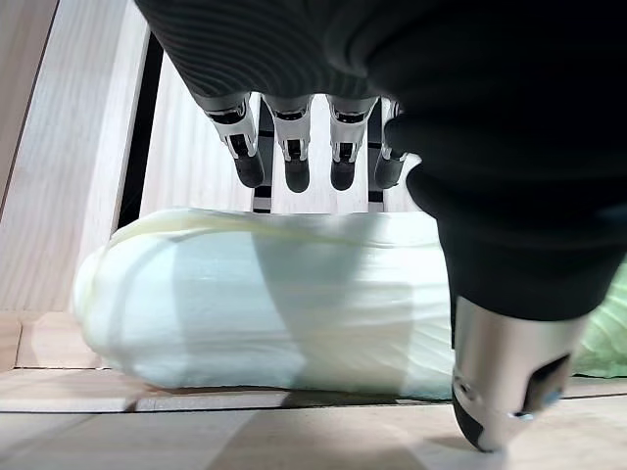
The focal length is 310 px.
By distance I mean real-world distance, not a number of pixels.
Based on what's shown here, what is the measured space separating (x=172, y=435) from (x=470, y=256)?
0.340 feet

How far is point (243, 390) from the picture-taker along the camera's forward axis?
5.59 inches

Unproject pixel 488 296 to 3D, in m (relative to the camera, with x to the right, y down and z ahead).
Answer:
(0.036, 0.009, 0.066)

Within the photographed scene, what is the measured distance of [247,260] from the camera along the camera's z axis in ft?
0.43

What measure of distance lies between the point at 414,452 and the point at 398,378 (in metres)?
0.04

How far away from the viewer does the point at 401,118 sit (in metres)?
0.06

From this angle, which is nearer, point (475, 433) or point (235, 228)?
point (475, 433)

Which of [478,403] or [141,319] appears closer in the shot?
[478,403]

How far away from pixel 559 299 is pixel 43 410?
17.1 centimetres

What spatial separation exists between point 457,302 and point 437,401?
7.3 centimetres

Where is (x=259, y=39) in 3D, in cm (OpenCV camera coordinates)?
(-1.4, -4.9, 7.0)

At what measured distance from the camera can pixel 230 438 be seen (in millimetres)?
102

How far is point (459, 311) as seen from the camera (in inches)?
2.99

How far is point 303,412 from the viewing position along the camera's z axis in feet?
0.40

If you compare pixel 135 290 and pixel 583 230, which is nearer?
pixel 583 230

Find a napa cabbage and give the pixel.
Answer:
[265,298]

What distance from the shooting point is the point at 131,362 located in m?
0.13

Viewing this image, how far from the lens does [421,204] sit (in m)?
0.07
